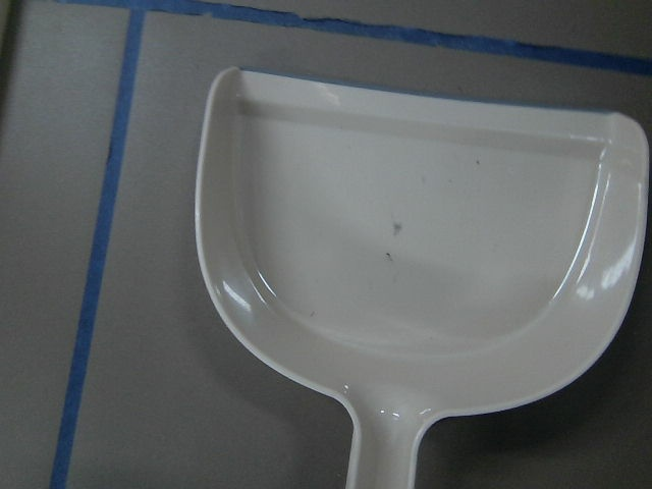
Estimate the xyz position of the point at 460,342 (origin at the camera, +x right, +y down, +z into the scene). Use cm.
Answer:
(7.6, 5.4, 26.8)

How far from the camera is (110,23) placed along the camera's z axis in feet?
0.971

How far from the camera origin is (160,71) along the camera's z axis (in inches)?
11.53

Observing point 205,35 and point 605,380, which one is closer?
point 605,380

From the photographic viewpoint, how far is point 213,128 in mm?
286

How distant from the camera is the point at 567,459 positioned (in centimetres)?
26.4

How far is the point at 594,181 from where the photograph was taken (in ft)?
0.881

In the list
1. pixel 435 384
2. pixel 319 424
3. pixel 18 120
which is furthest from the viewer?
pixel 18 120

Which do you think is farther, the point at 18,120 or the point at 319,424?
the point at 18,120

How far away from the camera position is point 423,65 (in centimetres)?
28.2

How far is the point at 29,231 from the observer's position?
0.293 metres

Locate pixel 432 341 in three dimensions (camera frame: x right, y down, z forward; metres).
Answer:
(0.060, 0.054, 0.270)

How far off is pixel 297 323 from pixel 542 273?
0.142 meters

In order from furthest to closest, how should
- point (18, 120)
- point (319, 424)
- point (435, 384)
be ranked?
point (18, 120)
point (319, 424)
point (435, 384)

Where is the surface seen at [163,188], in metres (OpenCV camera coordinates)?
(-0.099, -0.036, 0.289)

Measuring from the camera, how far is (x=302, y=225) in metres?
0.280

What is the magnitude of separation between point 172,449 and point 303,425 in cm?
7.9

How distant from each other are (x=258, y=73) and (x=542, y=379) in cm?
23.4

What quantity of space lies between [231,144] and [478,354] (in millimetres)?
187

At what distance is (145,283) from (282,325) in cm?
8.8

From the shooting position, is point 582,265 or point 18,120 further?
point 18,120

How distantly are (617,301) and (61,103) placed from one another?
0.347 m

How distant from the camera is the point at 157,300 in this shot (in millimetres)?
285
